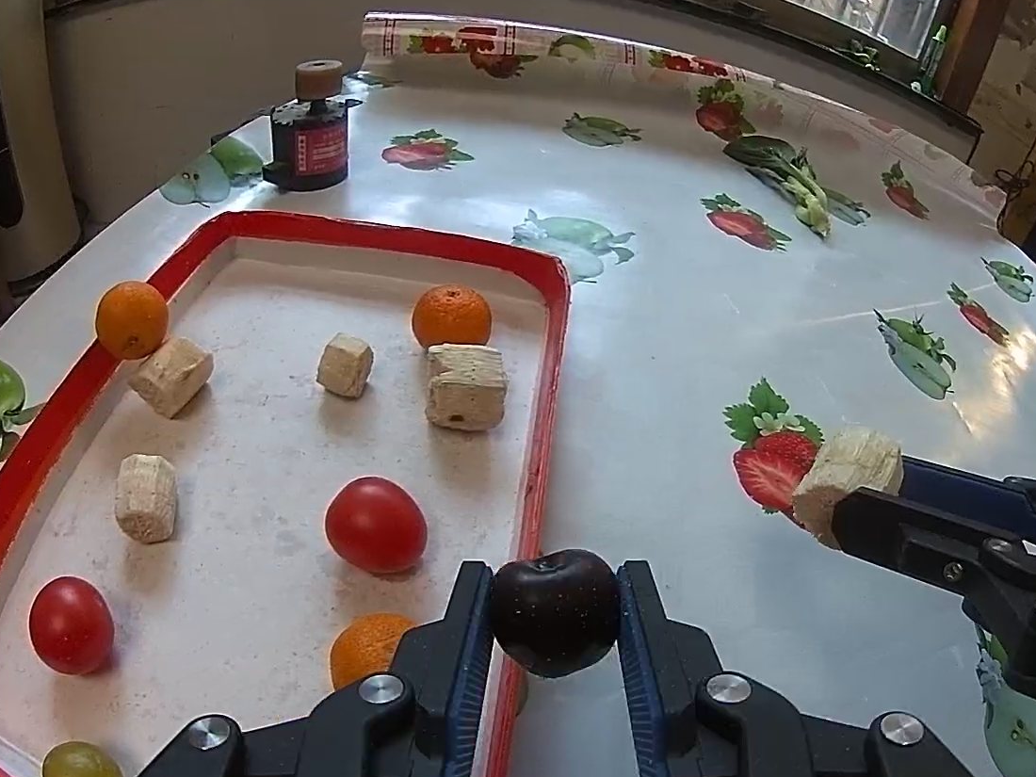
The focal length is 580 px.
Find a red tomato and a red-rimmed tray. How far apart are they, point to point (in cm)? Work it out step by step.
Red tomato: pixel (374, 523), depth ≈ 17.8 cm
Red-rimmed tray: pixel (259, 288), depth ≈ 28.3 cm
Gap in the image plane ≈ 14.8 cm
Depth gap = 28.3 - 17.8 = 10.5 cm
Straight-line distance = √(gap in the image plane² + depth gap²) = √(14.8² + 10.5²) = 18.1 cm
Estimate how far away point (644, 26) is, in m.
1.103
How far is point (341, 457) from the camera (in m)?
0.222
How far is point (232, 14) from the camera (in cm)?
108.8
